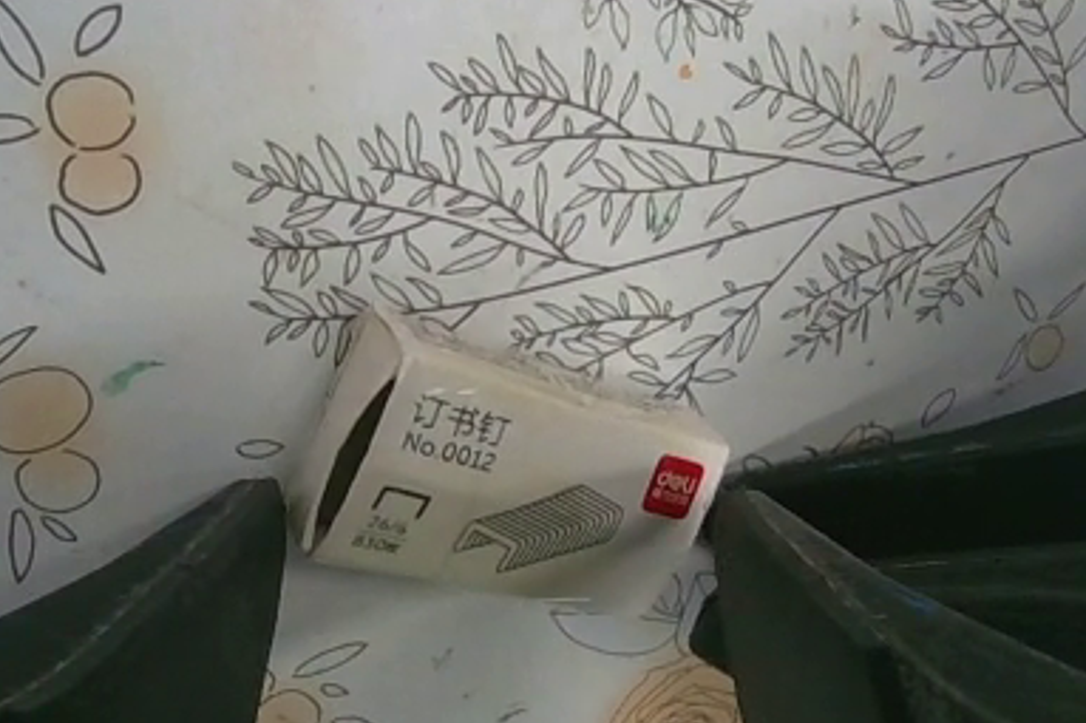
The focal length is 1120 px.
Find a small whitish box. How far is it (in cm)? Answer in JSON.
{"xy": [477, 466], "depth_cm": 14.1}
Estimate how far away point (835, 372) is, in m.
0.186
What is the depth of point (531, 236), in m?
0.154
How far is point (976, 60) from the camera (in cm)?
17.6
